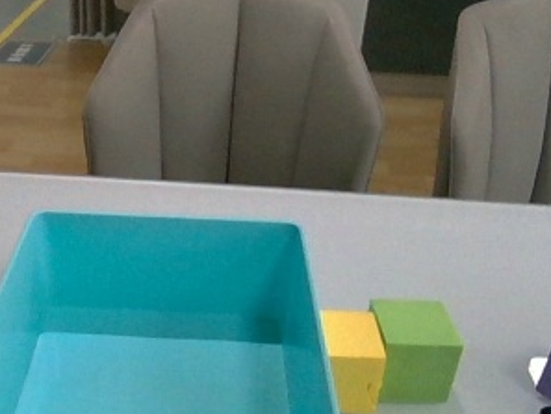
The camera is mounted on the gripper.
1. How much further away from here is the surface at (216, 181) than the surface at (429, 372)? Use a full sentence.
The surface at (216, 181) sits deeper in the scene than the surface at (429, 372), by 0.480 meters.
2. Please give distance of the surface at (216, 181) from the surface at (537, 119). Use a full sentence.
The real-world distance between the surface at (216, 181) and the surface at (537, 119) is approximately 0.454 meters.
3. How far does the camera sit from the surface at (540, 396)? Tell me briefly.
The depth of the surface at (540, 396) is 0.644 meters.
4. Next: the surface at (321, 398) or the surface at (249, 322), which is closer to the camera? Use a full sentence.
Of the surface at (321, 398) and the surface at (249, 322), nearest the camera position is the surface at (321, 398).
5. please estimate depth for the surface at (225, 25)
Use a full sentence.
Looking through the camera, the surface at (225, 25) is about 1.023 meters away.
